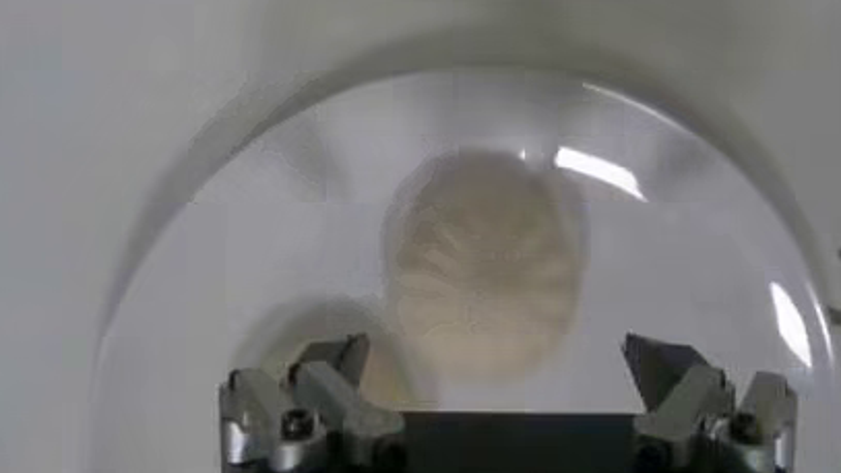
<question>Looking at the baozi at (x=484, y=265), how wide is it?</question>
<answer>8.6 cm</answer>
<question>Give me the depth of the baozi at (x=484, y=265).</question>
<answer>28.8 cm</answer>
